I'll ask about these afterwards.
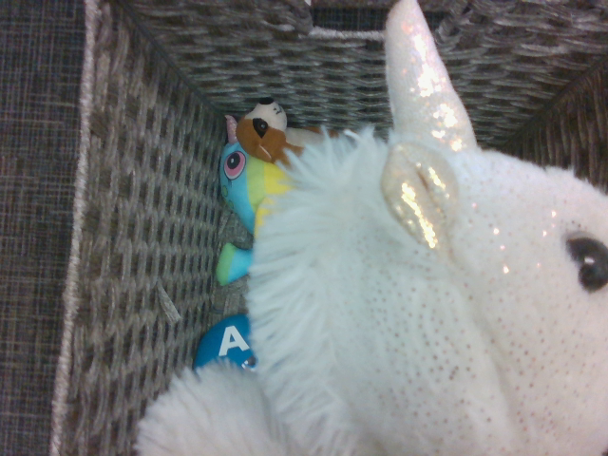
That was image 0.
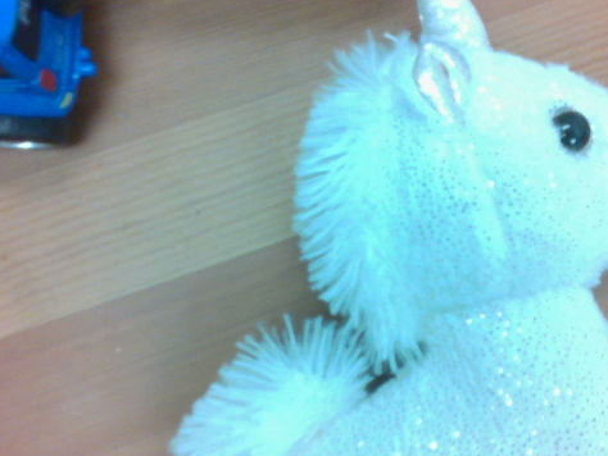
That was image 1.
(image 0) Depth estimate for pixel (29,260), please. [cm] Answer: 44.6 centimeters
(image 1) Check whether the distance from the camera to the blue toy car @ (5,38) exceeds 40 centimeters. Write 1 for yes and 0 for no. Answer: 0
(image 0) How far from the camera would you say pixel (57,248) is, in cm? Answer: 44.8 centimeters
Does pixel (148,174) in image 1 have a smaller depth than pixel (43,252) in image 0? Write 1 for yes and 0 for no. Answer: 1
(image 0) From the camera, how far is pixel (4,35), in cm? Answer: 45.4 centimeters
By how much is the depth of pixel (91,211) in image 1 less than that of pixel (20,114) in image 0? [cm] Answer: 21.1 centimeters
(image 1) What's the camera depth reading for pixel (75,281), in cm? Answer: 24.0 centimeters
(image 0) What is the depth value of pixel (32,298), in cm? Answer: 44.4 centimeters
